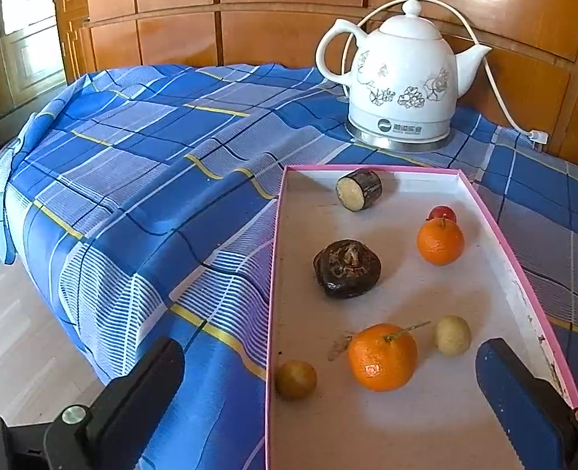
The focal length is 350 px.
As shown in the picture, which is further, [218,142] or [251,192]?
[218,142]

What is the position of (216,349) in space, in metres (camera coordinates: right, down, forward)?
(-0.049, 0.075, 0.222)

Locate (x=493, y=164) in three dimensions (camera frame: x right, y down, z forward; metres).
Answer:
(0.269, -0.095, 0.404)

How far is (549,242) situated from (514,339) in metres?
0.15

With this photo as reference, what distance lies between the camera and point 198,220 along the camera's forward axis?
0.991 feet

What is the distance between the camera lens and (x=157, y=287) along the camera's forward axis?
0.25 metres

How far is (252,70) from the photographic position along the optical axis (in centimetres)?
71.5

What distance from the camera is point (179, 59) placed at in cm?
86.9

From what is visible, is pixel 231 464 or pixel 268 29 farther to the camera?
pixel 268 29

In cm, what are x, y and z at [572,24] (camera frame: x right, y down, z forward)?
(41.8, -32.8, 32.9)

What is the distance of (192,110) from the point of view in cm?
56.2

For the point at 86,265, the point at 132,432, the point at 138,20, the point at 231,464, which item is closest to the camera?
the point at 132,432

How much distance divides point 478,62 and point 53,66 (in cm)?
388.2

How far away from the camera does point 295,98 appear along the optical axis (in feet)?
1.78

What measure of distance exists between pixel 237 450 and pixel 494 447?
0.15 metres

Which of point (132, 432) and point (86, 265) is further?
point (86, 265)

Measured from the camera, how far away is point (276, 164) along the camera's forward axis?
39.0cm

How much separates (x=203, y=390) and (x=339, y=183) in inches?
8.63

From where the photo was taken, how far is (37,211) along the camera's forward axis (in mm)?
376

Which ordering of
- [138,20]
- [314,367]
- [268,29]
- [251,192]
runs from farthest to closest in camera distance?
[138,20] > [268,29] > [251,192] > [314,367]

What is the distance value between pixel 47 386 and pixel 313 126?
95.8cm

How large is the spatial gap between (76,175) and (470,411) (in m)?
0.52

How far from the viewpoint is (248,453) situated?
0.578 feet
